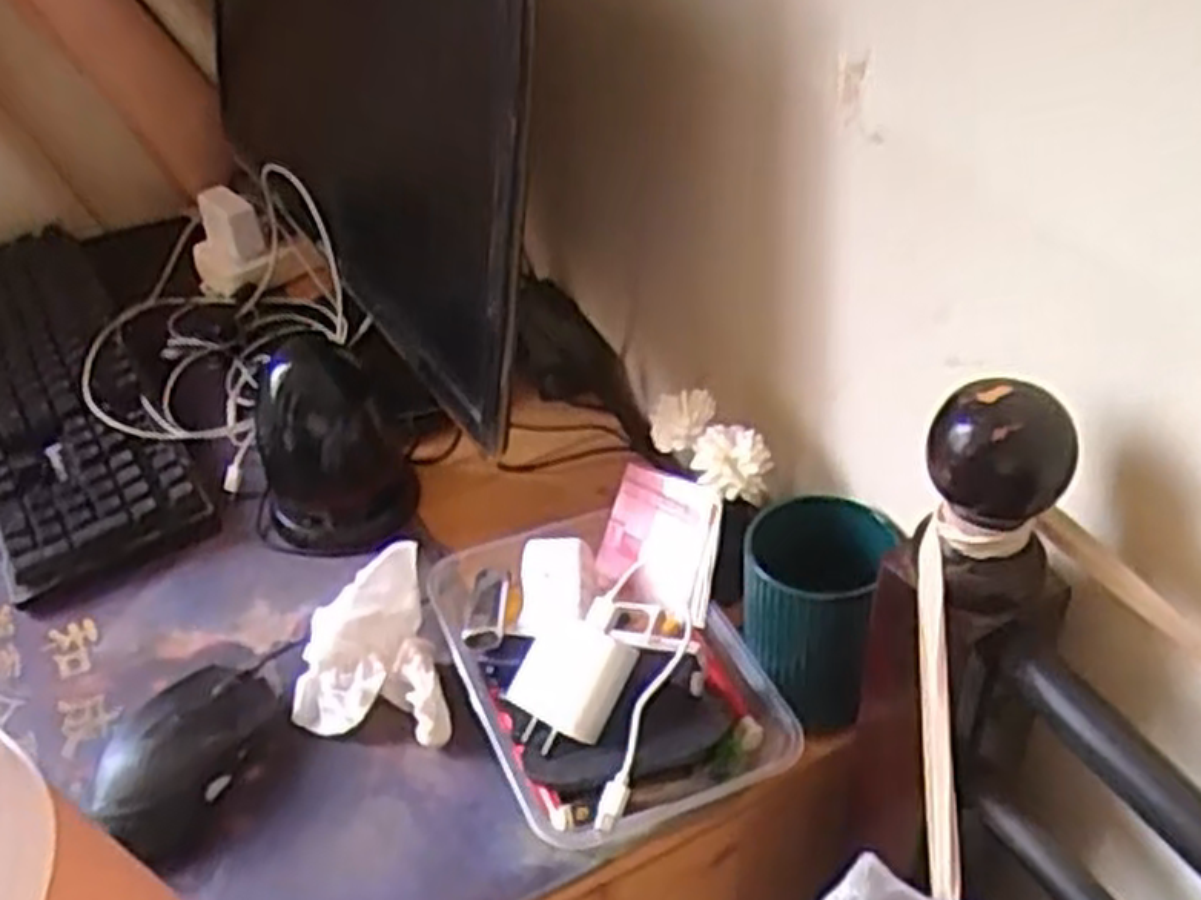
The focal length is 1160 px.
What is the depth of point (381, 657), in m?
0.59
